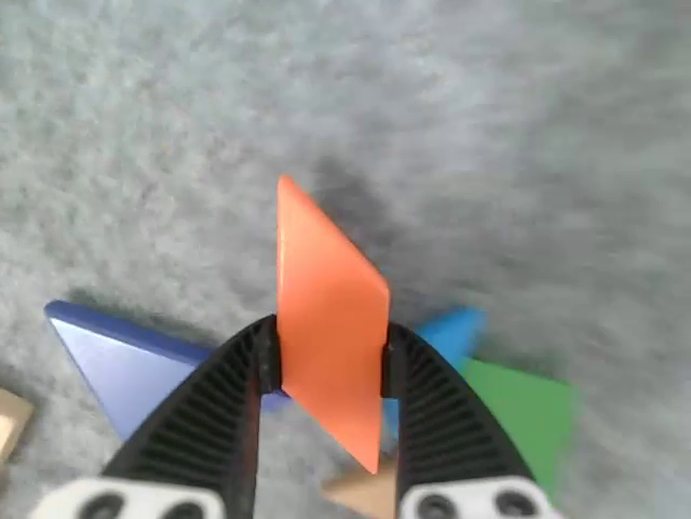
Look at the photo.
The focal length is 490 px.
Q: Which one is closer to the lens, the orange parallelogram at (329, 346) or pixel (587, 385), in this image?
A: the orange parallelogram at (329, 346)
Q: which one is more distant pixel (272, 21) or pixel (180, 331)
A: pixel (180, 331)
Q: Camera-to-dark blue triangle at (119, 361) range?
A: 12.1 centimeters
Q: Distance of pixel (572, 119) from the lens?
A: 12.1 centimeters
Q: Need depth of pixel (26, 180) from the camera.
A: 11.7 centimeters
Q: Please report the distance between the lens and pixel (179, 81).
A: 11.3 centimeters
